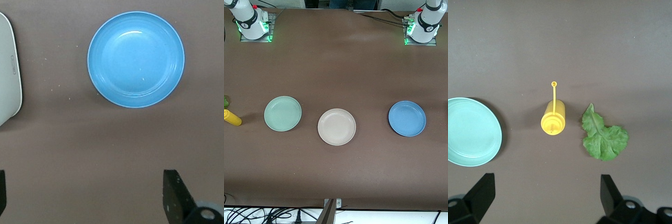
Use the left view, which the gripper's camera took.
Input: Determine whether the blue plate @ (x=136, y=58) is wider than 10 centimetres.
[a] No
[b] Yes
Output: b
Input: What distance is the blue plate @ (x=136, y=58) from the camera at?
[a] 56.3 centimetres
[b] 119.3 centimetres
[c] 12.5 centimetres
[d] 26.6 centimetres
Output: a
